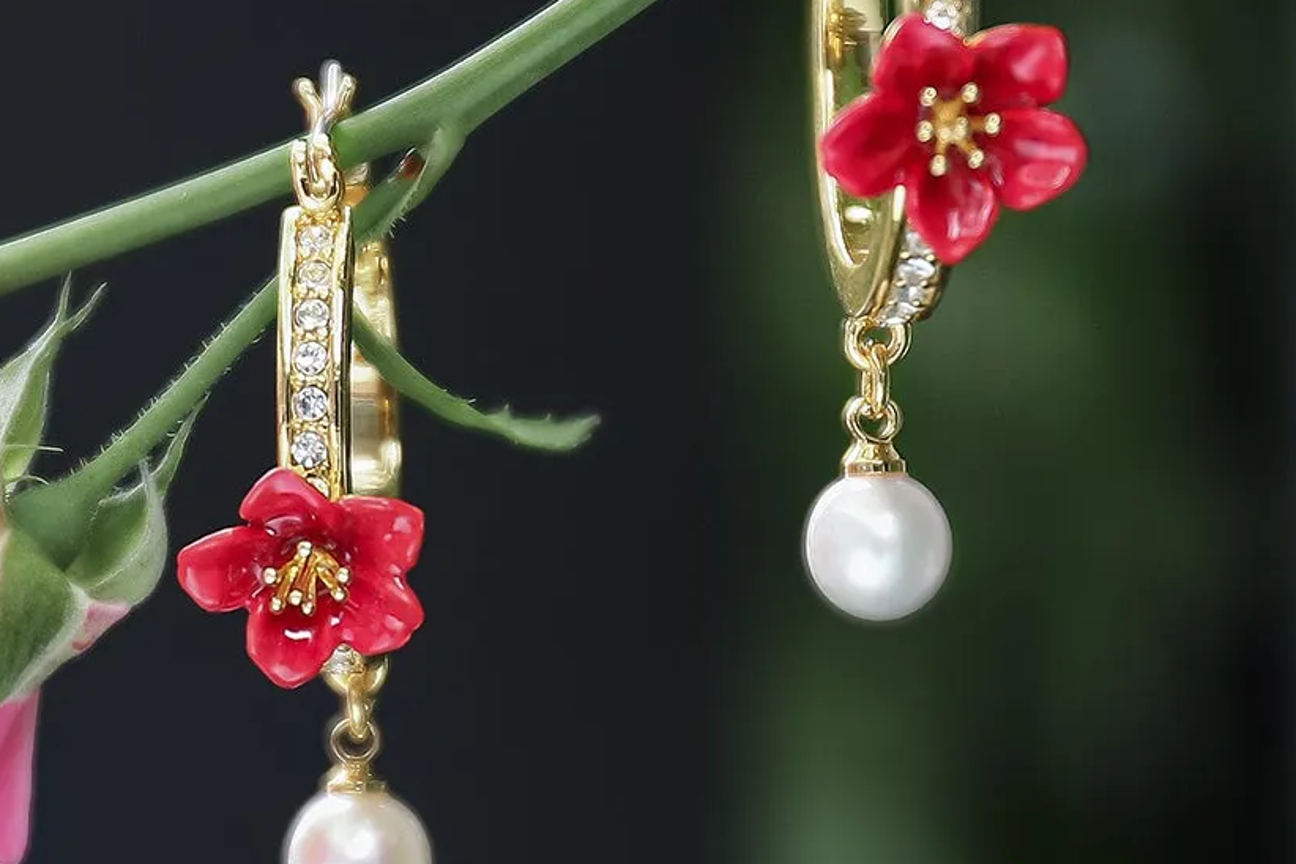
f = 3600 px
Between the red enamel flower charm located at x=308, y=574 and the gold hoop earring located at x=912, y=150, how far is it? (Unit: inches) Straight line: 1.4 inches.
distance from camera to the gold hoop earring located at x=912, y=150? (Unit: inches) The depth is 6.5 inches.
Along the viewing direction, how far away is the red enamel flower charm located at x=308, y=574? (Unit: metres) Around 0.174 metres.
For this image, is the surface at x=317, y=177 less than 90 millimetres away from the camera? No.
